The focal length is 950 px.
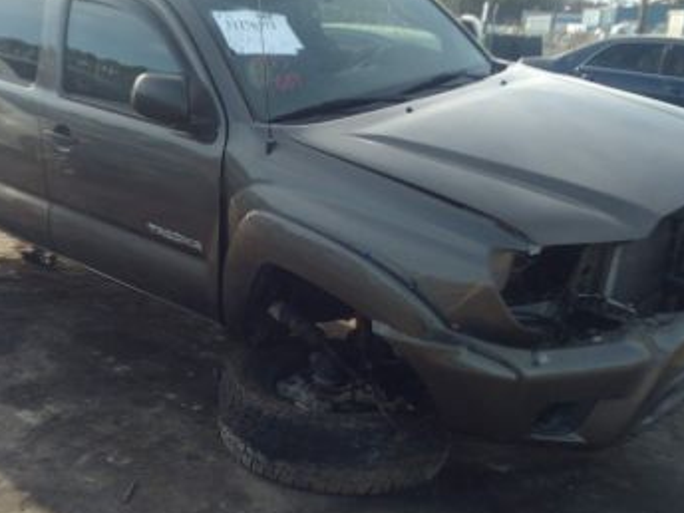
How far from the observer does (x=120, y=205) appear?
398 centimetres

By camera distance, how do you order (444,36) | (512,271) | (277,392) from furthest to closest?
(444,36) → (277,392) → (512,271)

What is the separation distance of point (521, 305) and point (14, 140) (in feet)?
8.51

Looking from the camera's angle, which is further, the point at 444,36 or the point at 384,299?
the point at 444,36

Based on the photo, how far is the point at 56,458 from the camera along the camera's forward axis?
12.0 ft

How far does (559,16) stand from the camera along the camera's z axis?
38.5 meters

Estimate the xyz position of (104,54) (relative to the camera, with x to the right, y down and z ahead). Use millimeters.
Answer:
(-1024, -872, 4041)

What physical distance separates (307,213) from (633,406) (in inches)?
47.1

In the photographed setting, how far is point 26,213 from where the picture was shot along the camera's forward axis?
4477 mm

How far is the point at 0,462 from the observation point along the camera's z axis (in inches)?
142

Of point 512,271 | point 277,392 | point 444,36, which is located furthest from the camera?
point 444,36

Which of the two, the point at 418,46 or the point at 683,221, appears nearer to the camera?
the point at 683,221

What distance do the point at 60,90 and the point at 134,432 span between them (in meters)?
1.56

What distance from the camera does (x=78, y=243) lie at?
424 cm

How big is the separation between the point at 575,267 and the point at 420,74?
4.57 feet

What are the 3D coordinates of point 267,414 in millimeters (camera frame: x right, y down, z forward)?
(-279, 589, 3528)

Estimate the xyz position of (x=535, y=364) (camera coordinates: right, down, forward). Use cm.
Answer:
(57, 32, 291)

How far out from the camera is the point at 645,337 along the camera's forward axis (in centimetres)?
304

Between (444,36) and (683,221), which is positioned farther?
(444,36)

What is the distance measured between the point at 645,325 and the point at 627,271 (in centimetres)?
22

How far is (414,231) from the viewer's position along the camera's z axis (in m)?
3.01

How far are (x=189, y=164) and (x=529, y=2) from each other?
145 feet

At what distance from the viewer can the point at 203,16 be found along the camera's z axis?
370cm
